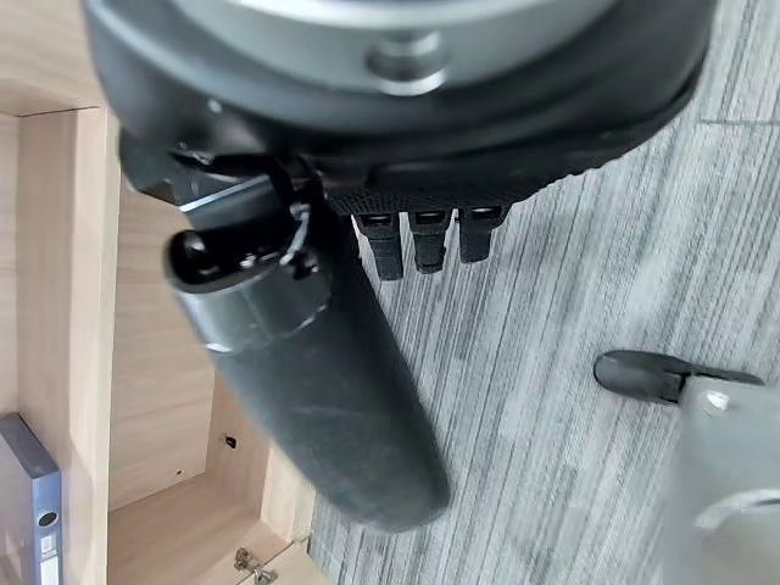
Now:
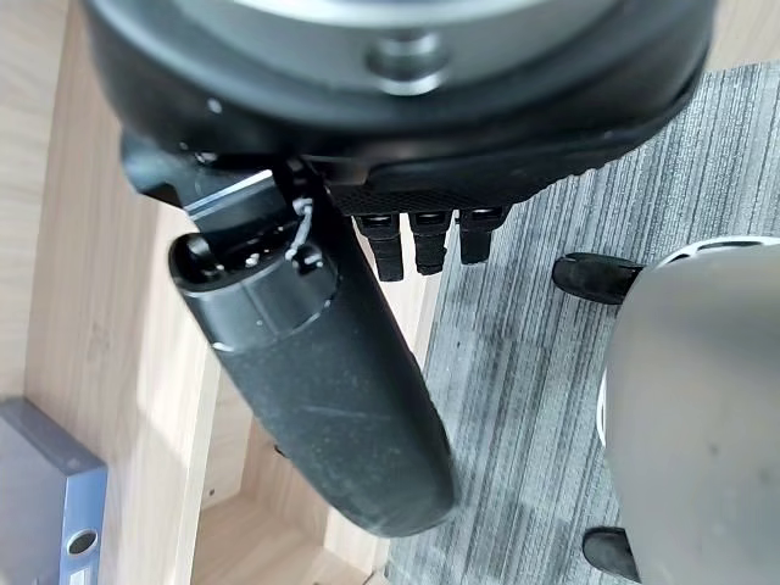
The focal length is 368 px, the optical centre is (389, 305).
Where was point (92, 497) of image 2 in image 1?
[51, 490]
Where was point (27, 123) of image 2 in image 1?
out of view
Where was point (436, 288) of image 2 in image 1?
hidden
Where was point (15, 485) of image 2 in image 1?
[5, 480]
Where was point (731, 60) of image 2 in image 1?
hidden
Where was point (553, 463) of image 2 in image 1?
hidden
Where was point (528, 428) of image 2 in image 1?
hidden
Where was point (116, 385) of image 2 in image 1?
[60, 420]
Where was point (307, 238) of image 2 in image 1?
on the gripper
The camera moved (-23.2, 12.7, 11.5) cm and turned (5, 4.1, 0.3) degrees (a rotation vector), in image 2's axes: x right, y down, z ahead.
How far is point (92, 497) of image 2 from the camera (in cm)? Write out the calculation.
Same point in image 1: (51, 490)
Lens distortion: small
With the camera's turn undone = (51, 490) rotated by (-5, -4.1, -0.3) degrees = (-20, 551)
Disparity in x = -20 - 92 = -112 px
Pixels from centre = -20 - 389 = -409 px
Depth = (focal length * move right - pixels from centre * move ahead) / disparity = (368 * (-23.2) - (-409) * 11.5) / (-112) = (-8537.6 - (-4703.5)) / (-112) = -3834.1 / (-112) = 34.2 cm
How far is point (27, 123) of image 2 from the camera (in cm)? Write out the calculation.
Same point in image 1: out of view, so can't triangulate
Estimated depth ≈ 38.4 cm
